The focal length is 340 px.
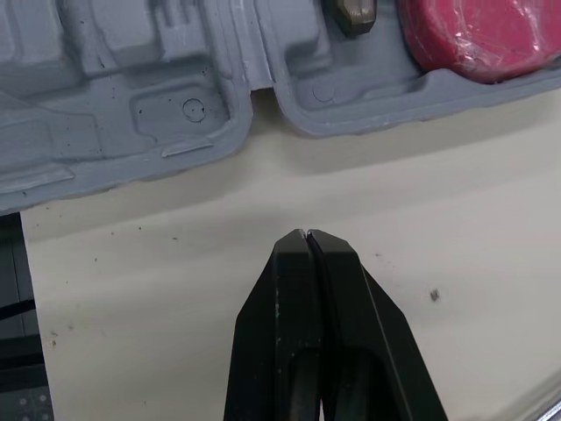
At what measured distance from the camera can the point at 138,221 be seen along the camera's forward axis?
118 millimetres

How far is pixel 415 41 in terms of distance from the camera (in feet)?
0.381

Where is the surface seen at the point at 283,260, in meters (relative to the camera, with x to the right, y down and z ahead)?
(0.001, 0.011, 0.075)

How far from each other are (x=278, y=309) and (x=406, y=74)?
98 mm

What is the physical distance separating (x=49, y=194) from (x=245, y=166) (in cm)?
6.0

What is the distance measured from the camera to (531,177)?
0.417 feet

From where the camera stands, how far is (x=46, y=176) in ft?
0.319

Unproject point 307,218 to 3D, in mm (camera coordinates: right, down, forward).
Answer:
(9, 3, 121)

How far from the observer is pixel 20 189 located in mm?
97

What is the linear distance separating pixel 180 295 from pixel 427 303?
3.52 inches

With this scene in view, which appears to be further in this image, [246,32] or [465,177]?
[465,177]

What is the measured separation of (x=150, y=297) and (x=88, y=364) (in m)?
0.032

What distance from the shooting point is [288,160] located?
120 millimetres

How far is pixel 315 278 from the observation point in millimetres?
72

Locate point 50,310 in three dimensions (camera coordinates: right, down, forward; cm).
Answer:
(-7.9, 3.4, 11.7)

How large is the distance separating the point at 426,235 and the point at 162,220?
0.310 ft

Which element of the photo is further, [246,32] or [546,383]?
[546,383]

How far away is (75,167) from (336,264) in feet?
0.257

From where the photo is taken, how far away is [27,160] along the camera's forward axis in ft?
0.362

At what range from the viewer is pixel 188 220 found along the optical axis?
0.391ft
